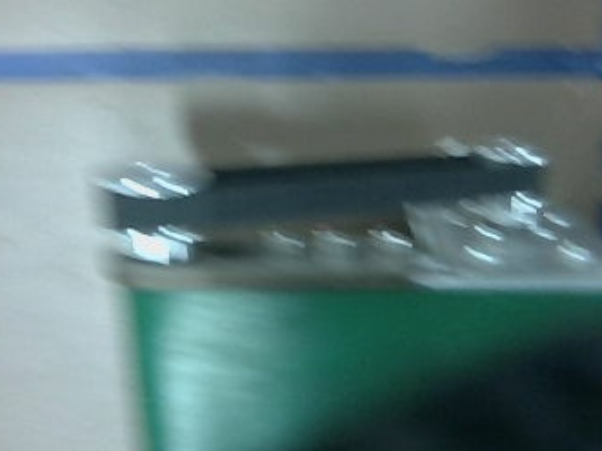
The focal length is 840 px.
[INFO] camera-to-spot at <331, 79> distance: 274 mm
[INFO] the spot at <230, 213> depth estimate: 222 mm
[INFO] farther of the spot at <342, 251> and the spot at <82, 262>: the spot at <82, 262>
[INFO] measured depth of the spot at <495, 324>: 222 mm
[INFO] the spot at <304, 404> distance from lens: 231 mm
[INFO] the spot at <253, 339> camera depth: 226 mm
